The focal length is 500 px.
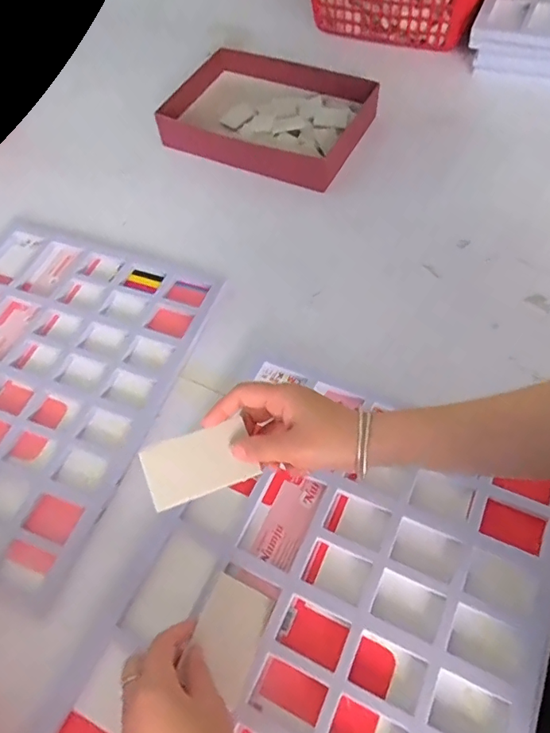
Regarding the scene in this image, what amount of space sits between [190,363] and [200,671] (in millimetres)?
329

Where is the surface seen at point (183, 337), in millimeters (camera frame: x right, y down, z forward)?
(-113, -36, 622)

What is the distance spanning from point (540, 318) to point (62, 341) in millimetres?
584

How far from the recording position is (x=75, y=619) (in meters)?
0.47

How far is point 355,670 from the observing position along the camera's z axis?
416mm

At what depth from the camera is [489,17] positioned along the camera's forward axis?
841mm

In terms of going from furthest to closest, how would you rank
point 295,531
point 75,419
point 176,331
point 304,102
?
point 304,102 → point 176,331 → point 75,419 → point 295,531

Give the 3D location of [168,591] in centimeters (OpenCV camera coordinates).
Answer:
(-9.7, 20.5, 46.0)

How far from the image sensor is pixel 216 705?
0.36 m

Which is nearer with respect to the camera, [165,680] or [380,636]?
[165,680]

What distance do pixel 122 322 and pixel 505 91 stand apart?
0.72m

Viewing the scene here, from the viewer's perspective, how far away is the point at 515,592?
43.3 cm

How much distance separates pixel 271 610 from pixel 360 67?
3.187ft

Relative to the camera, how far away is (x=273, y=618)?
438mm

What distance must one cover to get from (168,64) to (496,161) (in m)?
0.68

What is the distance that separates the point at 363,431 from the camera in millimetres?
375

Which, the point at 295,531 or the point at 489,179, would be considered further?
the point at 489,179

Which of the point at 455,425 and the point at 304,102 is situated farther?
the point at 304,102

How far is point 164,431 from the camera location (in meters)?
0.57

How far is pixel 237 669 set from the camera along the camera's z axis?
16.29 inches

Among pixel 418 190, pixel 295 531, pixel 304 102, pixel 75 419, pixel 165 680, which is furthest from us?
pixel 304 102

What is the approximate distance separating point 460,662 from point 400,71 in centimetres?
94.6

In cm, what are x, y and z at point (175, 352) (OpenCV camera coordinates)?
(-12.1, -1.7, 61.2)
